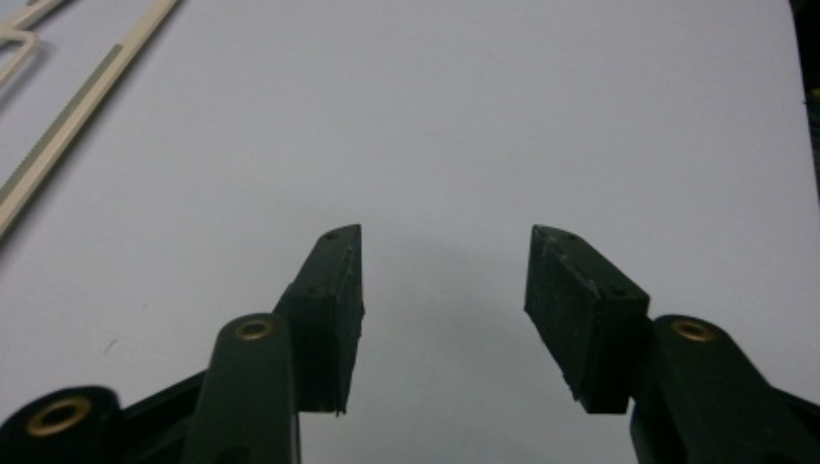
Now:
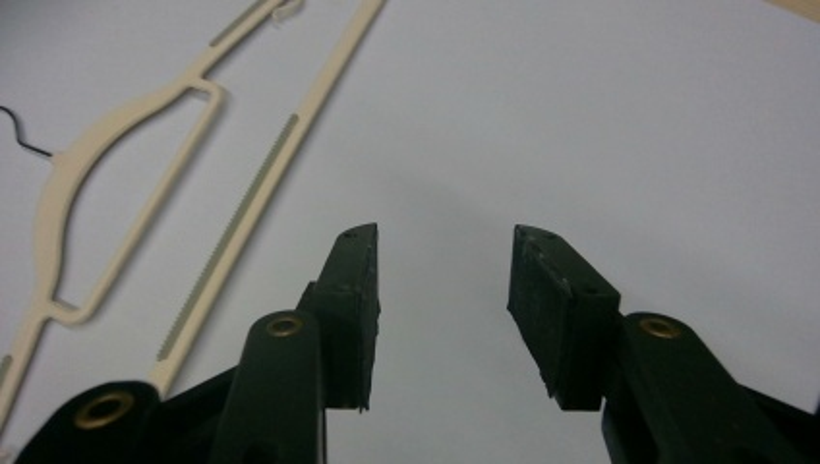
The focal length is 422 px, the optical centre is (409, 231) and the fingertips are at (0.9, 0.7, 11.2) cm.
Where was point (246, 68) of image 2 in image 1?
[73, 25]
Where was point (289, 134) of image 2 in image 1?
[112, 59]
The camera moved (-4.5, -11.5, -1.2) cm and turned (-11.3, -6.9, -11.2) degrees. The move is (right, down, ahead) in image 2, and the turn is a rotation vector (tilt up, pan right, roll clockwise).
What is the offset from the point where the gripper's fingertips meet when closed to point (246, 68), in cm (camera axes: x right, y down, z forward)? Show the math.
Match in image 1: (73, 25)
Lens distortion: small
With the camera's turn undone = (73, 25) rotated by (11.3, 6.9, 11.2) degrees = (165, -130)
Parallax in y = -130 − 68 = -198 px
Pixels from centre = -130 − 231 = -361 px
Depth = (focal length × move down − pixels from centre × move ahead) / parallax = (422 × (-11.5) − (-361) × (-1.2)) / (-198) = (-4853 − 433.2) / (-198) = -5286.2 / (-198) = 26.7 cm
Right of the camera = (x − centre x) × depth / focal length = (246 − 409) × 26.7 / 422 = -10.3 cm
Down from the camera = (y − centre y) × depth / focal length = (68 − 231) × 26.7 / 422 = -10.3 cm
From the fingertips = (right, down, depth) − fingertips = (-10.3, -10.3, 26.7) − (0.9, 0.7, 11.2) = (-11.2, -11.0, 15.5) cm
Between the fingers? no
